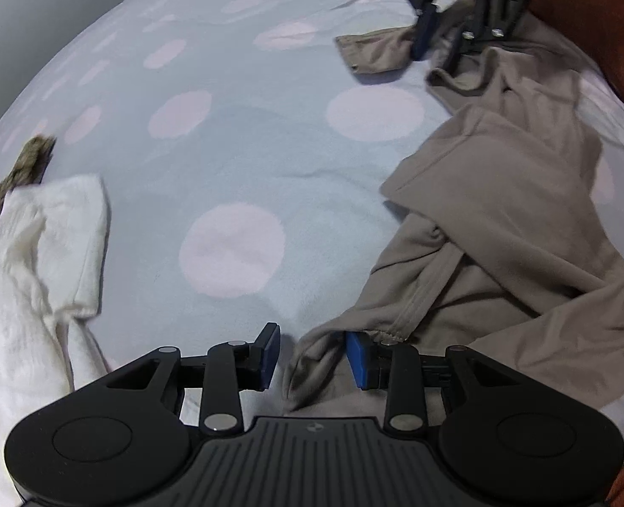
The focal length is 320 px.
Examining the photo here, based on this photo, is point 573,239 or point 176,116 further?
point 176,116

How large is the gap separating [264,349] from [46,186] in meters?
0.350

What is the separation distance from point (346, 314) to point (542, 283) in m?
0.099

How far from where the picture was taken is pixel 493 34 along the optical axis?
0.182m

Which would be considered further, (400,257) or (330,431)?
(400,257)

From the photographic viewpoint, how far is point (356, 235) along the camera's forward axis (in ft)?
0.600

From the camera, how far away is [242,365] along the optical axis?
0.340ft

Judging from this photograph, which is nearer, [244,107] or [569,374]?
[569,374]

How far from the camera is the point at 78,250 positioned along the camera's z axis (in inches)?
8.35

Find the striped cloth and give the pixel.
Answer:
(20, 180)

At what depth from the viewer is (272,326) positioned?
14.5cm

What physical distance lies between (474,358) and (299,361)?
86mm

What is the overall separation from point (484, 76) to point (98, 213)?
342mm

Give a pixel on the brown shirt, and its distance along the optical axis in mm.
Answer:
(503, 235), 131 mm

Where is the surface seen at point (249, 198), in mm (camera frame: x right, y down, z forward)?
(-42, -37, 208)

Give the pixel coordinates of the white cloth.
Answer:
[20, 293]

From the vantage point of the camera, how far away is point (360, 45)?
9.94 inches

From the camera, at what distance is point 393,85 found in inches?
9.01

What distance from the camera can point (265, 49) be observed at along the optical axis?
284 millimetres

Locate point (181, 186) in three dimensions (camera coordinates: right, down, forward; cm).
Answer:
(-10.1, -5.2, 22.6)
